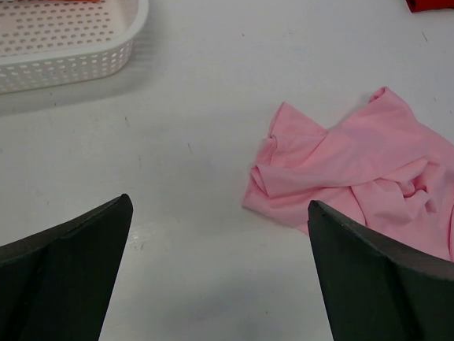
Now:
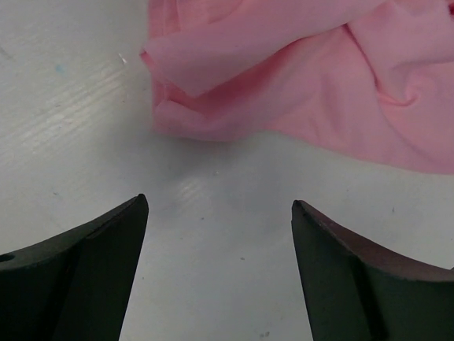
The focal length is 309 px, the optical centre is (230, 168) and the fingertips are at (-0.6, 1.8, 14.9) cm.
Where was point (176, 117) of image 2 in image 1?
[258, 200]
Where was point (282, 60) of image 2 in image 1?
[314, 195]
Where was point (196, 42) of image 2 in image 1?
[279, 169]
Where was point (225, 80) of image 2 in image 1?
[287, 191]
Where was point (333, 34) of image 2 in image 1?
[343, 191]
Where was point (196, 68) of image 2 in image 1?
[276, 180]
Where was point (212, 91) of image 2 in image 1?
[278, 195]
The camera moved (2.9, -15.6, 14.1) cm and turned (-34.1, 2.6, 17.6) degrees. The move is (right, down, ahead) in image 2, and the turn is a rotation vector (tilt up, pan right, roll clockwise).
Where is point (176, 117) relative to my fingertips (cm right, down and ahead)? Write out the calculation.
Same point in image 1: (258, 200)
Lens distortion: small
With the camera's turn undone = (258, 200) rotated by (34.1, -2.6, -17.6) degrees = (225, -4)
Shift in y = -4 − 117 = -121 px
Pixels from centre = -4 − 168 = -172 px
Depth = (focal length × move down − pixels from centre × move ahead) / shift = (309 × (-15.6) − (-172) × 14.1) / (-121) = (-4820.4 − (-2425.2)) / (-121) = -2395.2 / (-121) = 19.8 cm
Right of the camera = (x − centre x) × depth / focal length = (176 − 230) × 19.8 / 309 = -3.5 cm
Down from the camera = (y − centre y) × depth / focal length = (117 − 168) × 19.8 / 309 = -3.3 cm
Offset = (right, down, depth) − fingertips = (-3.5, -3.3, 19.8) − (-0.6, 1.8, 14.9) = (-2.9, -5.1, 4.9) cm
If I closed now, would that point be between the fingertips? no
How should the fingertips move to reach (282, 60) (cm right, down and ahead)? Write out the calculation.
Same point in image 1: (314, 195)
Lens distortion: small
With the camera's turn undone = (314, 195) rotated by (34.1, -2.6, -17.6) degrees = (285, -31)
Shift in y = -31 − 60 = -91 px
Pixels from centre = -31 − 168 = -199 px
Depth = (focal length × move down − pixels from centre × move ahead) / shift = (309 × (-15.6) − (-199) × 14.1) / (-91) = (-4820.4 − (-2805.9)) / (-91) = -2014.5 / (-91) = 22.1 cm
Right of the camera = (x − centre x) × depth / focal length = (282 − 230) × 22.1 / 309 = 3.7 cm
Down from the camera = (y − centre y) × depth / focal length = (60 − 168) × 22.1 / 309 = -7.7 cm
Offset = (right, down, depth) − fingertips = (3.7, -7.7, 22.1) − (-0.6, 1.8, 14.9) = (4.3, -9.5, 7.2) cm
If I closed now, would that point be between the fingertips? no
